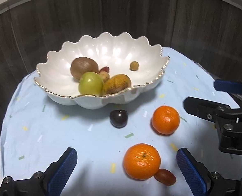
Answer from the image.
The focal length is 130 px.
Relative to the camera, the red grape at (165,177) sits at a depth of 5.0 inches.
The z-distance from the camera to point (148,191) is 4.9 inches.
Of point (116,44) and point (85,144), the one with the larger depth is point (116,44).
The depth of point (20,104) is 9.3 inches.
